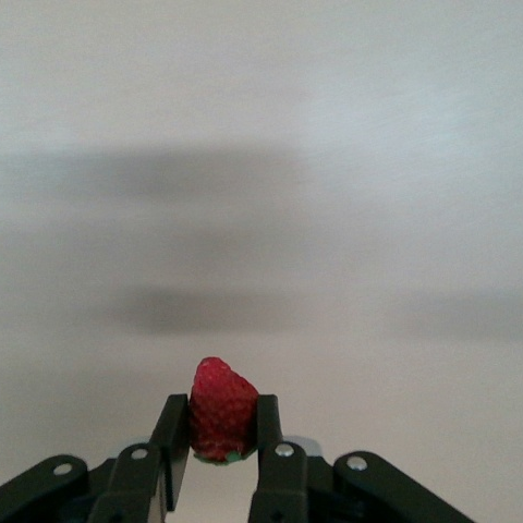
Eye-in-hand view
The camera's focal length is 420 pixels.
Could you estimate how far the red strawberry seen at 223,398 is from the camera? Its depth is about 0.150 metres.
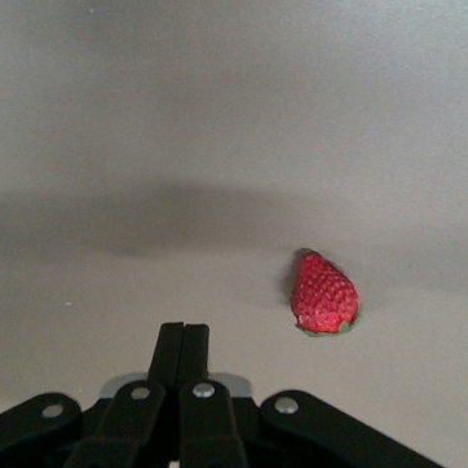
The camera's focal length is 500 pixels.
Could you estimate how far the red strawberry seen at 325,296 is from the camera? Its depth is about 0.218 metres.
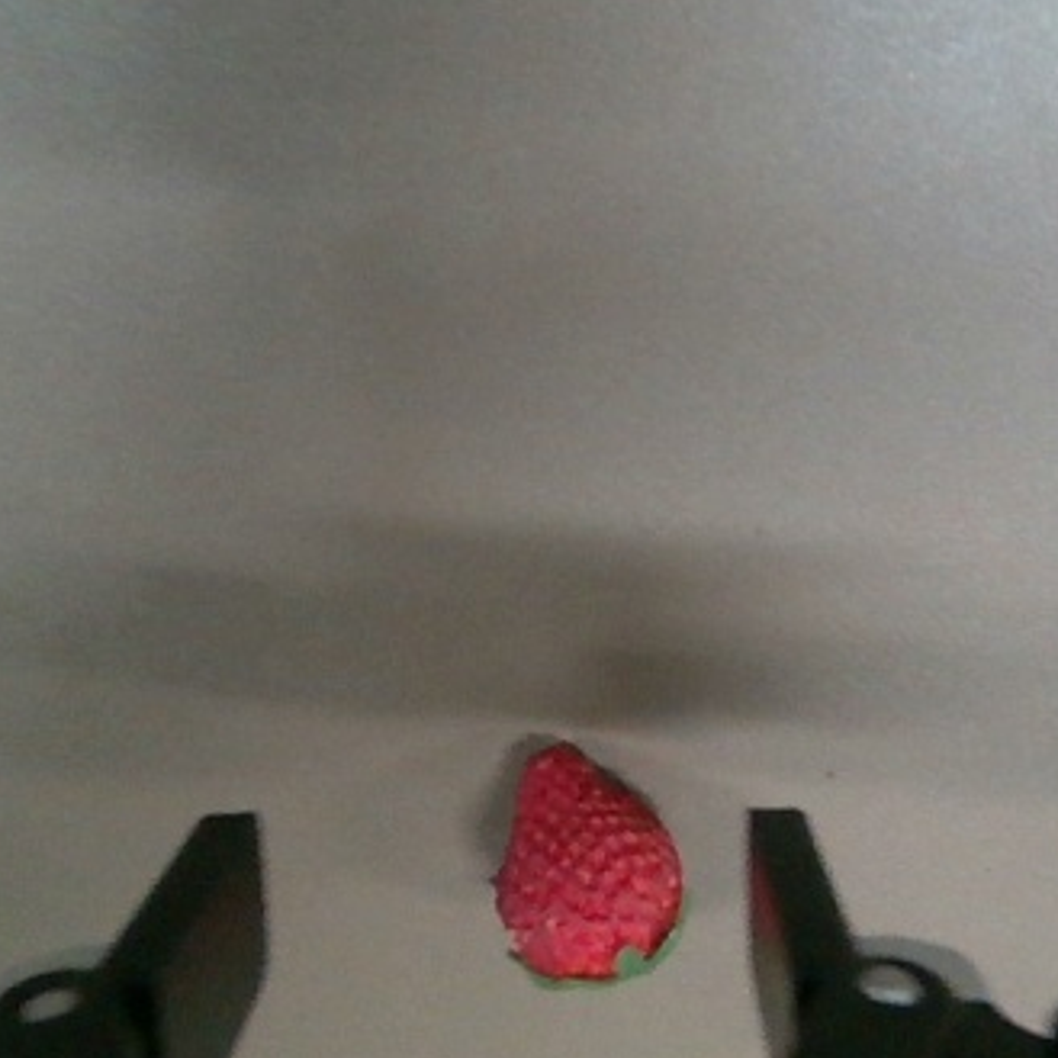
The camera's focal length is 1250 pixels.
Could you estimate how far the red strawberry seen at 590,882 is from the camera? Its depth is about 0.195 metres.
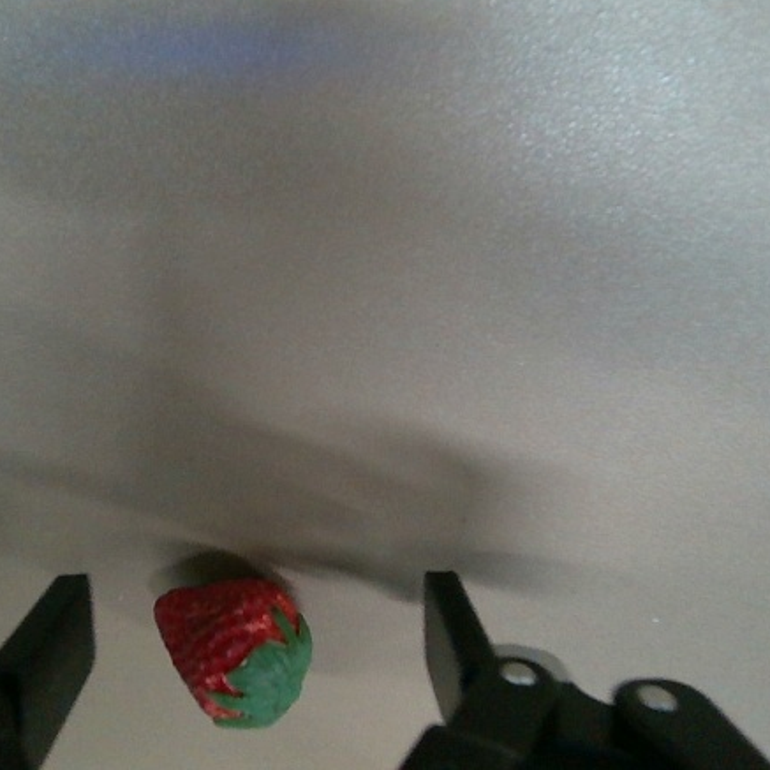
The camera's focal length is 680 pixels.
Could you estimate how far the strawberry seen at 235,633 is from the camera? Its depth is about 0.149 metres.
